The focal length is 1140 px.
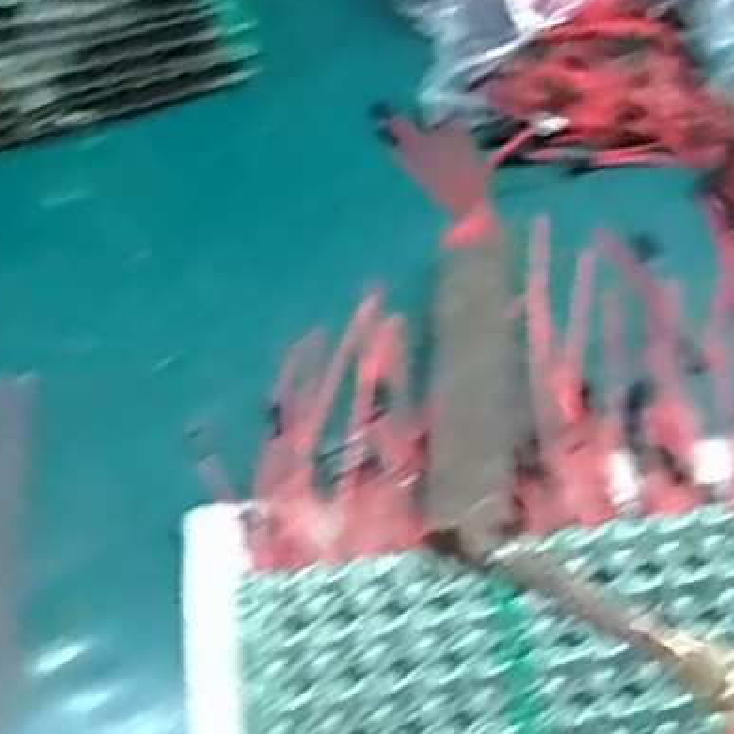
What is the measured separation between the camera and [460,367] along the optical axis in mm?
499

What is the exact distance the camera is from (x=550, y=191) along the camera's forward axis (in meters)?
0.591

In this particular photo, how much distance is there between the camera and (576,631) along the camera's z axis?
429 millimetres

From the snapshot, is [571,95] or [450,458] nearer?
[450,458]

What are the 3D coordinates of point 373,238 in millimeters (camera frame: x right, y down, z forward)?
(4, -66, 580)

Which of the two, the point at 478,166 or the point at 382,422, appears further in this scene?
the point at 478,166

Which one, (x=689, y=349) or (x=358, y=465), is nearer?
(x=358, y=465)

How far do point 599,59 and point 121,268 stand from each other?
297 millimetres

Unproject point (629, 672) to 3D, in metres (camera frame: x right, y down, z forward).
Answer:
(0.097, 0.113, 0.421)

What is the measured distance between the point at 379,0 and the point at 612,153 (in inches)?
7.24

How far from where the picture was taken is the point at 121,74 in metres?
0.645

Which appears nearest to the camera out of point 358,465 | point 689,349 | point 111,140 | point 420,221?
point 358,465

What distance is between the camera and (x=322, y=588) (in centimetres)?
44.1

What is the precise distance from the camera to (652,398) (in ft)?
1.666

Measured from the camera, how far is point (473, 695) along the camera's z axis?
0.420 m

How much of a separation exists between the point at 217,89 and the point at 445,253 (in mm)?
204

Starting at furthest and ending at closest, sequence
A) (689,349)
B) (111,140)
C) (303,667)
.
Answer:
(111,140) > (689,349) > (303,667)

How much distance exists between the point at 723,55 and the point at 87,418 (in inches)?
15.19

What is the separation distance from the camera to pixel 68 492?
51.6cm

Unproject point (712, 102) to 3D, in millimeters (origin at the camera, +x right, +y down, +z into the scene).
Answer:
(192, -147, 618)

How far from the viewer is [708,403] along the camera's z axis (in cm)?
50.4

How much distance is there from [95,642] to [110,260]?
0.204 m

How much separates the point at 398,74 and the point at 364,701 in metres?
0.373
